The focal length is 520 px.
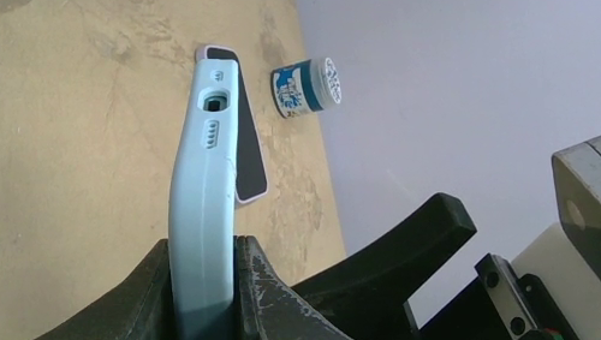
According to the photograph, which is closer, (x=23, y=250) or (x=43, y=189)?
(x=23, y=250)

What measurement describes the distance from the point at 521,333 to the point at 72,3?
306 millimetres

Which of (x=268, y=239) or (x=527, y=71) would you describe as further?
(x=527, y=71)

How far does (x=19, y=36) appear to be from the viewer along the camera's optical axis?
0.889ft

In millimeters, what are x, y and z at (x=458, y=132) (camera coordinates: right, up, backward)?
(222, 54, -767)

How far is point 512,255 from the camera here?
0.756 m

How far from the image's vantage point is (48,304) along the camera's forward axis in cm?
26.0

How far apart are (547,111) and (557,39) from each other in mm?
95

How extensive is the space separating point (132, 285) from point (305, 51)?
736mm

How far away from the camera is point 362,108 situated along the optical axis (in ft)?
2.653

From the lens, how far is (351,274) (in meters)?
0.214

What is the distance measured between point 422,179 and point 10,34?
62.8 centimetres

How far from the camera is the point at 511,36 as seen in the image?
73.7cm

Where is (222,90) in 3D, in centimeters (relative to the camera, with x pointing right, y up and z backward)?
(-1.8, 1.8, -11.9)

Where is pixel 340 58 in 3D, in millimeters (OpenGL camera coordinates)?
(60, 174, -815)

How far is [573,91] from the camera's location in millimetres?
718

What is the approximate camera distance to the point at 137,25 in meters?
0.384

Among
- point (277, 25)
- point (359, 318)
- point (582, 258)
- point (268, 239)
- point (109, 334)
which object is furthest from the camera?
point (277, 25)

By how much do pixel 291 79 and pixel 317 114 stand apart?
0.210 meters

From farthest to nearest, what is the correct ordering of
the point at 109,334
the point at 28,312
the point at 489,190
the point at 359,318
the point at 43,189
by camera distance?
the point at 489,190, the point at 43,189, the point at 28,312, the point at 359,318, the point at 109,334

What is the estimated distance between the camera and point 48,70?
288mm

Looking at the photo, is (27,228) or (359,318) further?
(27,228)

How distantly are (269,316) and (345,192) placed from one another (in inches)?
29.25
